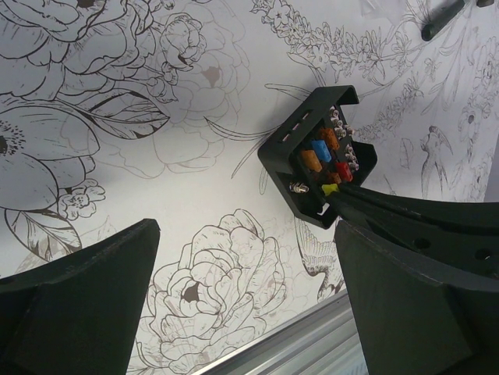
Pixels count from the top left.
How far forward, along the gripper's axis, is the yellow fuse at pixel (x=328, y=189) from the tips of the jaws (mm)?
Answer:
74 mm
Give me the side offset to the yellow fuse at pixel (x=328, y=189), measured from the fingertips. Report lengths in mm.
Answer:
69 mm to the right
